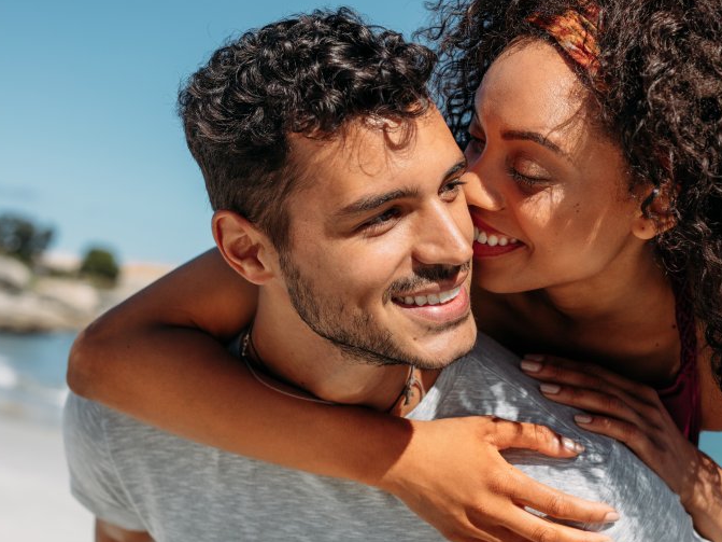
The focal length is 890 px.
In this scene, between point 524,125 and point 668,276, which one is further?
point 668,276

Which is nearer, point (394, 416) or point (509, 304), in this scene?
point (394, 416)

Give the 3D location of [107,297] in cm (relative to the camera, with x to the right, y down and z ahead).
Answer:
(-973, 104, 3506)

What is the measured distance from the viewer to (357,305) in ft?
6.87

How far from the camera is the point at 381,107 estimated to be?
6.76 ft

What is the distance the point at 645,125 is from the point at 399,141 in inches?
27.1

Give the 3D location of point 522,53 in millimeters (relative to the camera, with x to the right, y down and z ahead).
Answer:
(442, -595, 2425)

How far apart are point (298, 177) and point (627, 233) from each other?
1.03 meters

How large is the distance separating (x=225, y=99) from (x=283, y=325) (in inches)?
23.9

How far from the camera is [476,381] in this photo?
2.37 meters

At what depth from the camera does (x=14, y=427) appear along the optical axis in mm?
10132

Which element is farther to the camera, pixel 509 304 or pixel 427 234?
pixel 509 304

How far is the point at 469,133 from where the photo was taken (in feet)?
8.64

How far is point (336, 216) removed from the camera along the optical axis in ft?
6.74

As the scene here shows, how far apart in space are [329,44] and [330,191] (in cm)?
36

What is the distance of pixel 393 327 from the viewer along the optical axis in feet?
6.87

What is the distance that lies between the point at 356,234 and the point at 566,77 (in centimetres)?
75

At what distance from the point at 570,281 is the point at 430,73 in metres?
0.82

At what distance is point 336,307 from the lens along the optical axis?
6.98ft

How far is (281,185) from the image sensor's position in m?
2.14

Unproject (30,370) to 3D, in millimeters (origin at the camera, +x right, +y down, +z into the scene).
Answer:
(-5935, 1786, 16512)
